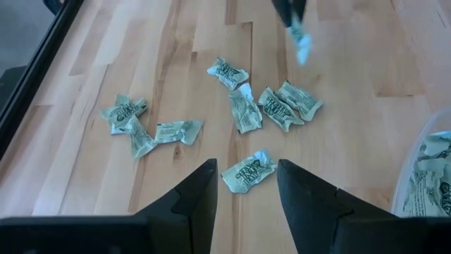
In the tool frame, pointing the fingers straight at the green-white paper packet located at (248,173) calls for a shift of 1.0 cm to the right and 6.2 cm down.
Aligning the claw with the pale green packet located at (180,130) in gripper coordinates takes 6.4 cm to the left and 3.6 cm down.
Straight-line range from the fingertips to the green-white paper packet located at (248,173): 11.8 cm.
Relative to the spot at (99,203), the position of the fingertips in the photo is higher.
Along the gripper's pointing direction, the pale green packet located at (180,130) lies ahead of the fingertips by 14.9 cm.
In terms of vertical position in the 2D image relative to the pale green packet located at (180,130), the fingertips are further down.
